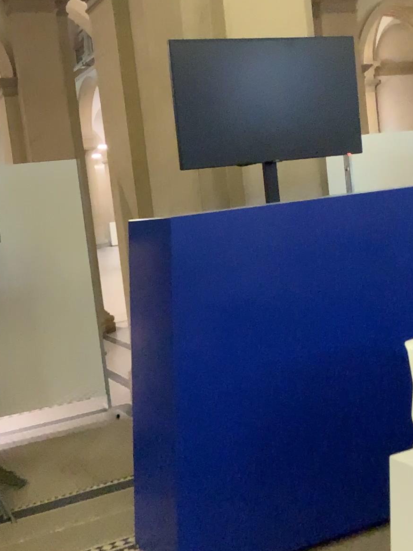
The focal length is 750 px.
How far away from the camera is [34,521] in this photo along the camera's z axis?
3.81 m

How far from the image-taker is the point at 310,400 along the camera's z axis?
3146mm

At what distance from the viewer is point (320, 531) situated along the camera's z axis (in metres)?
3.22

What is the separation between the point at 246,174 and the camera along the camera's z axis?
411cm

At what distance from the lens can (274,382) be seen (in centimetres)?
307

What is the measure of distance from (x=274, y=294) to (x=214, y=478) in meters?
0.77

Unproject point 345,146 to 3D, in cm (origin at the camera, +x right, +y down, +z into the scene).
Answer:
(64, -60, 348)

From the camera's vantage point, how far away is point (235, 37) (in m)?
4.27

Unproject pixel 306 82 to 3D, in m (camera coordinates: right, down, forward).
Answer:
(0.45, -0.86, 3.35)

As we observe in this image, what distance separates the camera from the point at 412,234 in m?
3.36

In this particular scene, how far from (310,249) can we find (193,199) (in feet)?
4.68

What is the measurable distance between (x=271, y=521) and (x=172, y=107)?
1.77 metres

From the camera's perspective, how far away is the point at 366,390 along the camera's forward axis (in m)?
3.27

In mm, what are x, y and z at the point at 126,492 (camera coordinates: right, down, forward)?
(-430, 1166, 4065)

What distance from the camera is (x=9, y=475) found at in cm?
438

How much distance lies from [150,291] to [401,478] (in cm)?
152
